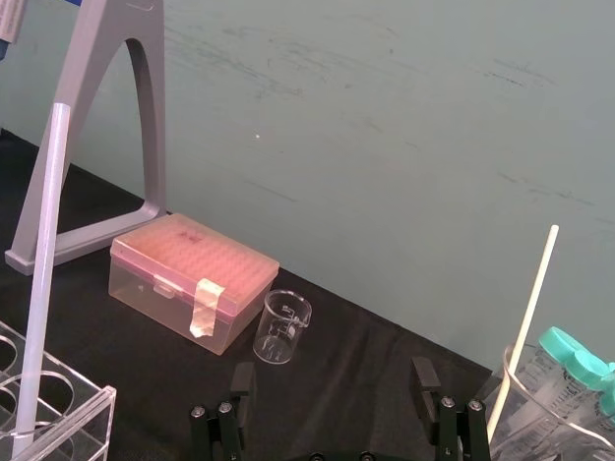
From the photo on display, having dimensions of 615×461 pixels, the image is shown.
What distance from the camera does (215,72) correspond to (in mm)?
695

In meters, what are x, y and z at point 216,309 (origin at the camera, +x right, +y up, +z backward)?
(-0.067, -0.058, -0.286)

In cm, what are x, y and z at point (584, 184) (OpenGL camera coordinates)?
(40.7, 6.8, -56.0)

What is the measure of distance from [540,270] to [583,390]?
8.5 centimetres

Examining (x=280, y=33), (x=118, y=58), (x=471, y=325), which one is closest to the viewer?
(x=280, y=33)

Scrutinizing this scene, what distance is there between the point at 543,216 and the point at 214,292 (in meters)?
0.536

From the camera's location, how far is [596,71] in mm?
518

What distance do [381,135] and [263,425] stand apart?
1.623 ft

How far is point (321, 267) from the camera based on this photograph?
0.748 meters

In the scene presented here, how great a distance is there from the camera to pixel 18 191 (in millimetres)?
413

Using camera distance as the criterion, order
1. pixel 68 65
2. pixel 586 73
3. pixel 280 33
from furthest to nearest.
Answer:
pixel 280 33 > pixel 586 73 > pixel 68 65

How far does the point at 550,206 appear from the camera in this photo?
584mm

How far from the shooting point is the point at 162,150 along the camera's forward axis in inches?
15.60

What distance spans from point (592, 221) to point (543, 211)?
6.8 cm

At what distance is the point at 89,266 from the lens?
344 millimetres

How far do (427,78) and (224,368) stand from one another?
0.509 metres

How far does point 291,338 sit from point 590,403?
0.203 m

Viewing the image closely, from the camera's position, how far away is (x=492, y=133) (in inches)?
22.86

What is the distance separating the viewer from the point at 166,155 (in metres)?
0.782

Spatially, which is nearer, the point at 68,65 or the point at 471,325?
the point at 68,65

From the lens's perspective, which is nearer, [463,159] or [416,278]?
[463,159]

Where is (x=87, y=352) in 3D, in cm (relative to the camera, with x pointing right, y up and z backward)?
(-15.4, -8.5, -26.9)

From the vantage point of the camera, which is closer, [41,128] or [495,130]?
[495,130]
